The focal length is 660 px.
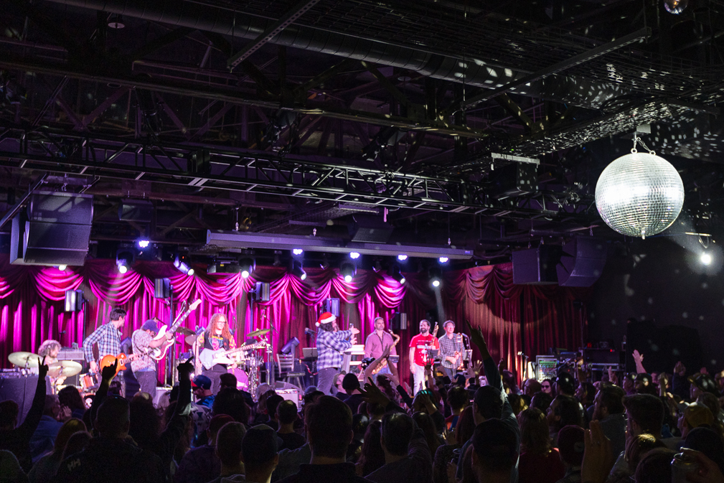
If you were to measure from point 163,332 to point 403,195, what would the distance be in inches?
227

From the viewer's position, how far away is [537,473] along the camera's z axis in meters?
2.95

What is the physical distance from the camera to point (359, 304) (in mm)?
17594

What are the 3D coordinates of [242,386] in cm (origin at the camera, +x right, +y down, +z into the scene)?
(-225, 273, 1259)

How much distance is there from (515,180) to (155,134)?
15.8 ft

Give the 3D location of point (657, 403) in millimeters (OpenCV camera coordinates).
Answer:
(1361, 747, 3017)

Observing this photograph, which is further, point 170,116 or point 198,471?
point 170,116

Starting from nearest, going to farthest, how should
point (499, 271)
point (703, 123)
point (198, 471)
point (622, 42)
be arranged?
point (198, 471) → point (622, 42) → point (703, 123) → point (499, 271)

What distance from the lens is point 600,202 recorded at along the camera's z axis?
197 inches

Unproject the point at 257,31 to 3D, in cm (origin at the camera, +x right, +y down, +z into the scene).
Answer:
(-82, -165, 522)

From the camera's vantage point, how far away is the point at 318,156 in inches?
406

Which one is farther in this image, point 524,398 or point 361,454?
point 524,398

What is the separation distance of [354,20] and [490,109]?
5405mm

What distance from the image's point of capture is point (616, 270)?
15.9 metres

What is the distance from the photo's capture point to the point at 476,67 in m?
5.77

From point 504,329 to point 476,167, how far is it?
10017mm

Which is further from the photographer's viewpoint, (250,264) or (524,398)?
(250,264)

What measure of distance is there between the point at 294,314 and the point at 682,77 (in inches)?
501

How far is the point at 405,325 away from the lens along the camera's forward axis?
17515mm

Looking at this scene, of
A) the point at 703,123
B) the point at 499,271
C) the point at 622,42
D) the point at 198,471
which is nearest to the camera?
the point at 198,471

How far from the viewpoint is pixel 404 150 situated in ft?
37.5

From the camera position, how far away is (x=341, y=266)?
55.6 feet

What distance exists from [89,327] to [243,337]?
3513mm
